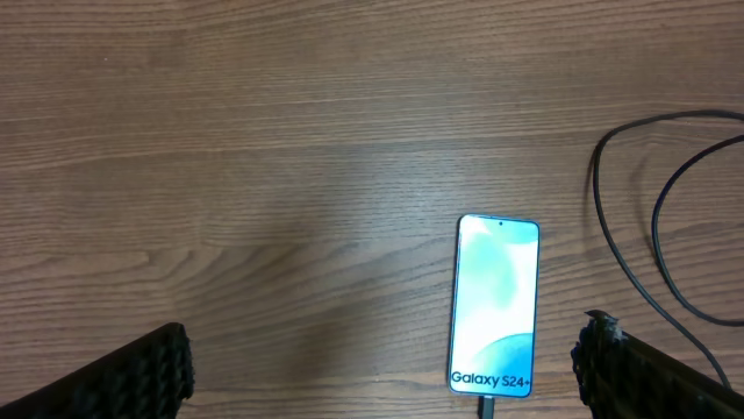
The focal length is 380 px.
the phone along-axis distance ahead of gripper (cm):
19.9
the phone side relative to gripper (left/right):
right
